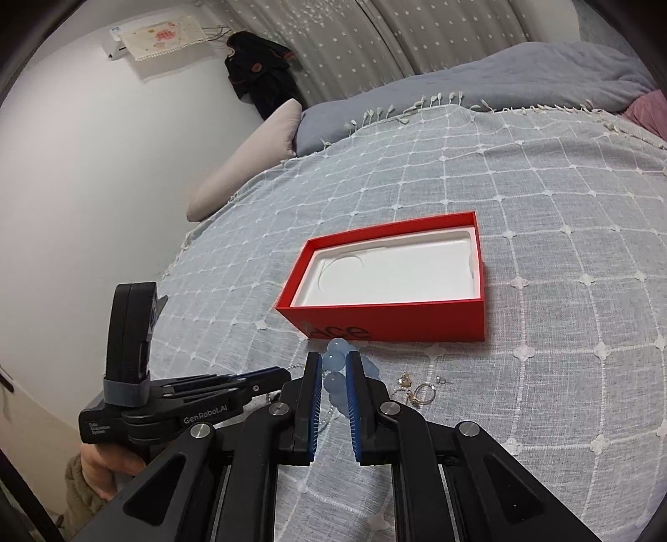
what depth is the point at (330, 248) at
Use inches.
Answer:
10.8 inches
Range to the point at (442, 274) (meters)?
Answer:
0.193 meters
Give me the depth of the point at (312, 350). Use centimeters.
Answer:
26.3 centimeters
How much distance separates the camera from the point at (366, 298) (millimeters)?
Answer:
221 millimeters
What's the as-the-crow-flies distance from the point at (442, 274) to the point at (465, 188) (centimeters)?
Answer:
19.4 centimeters
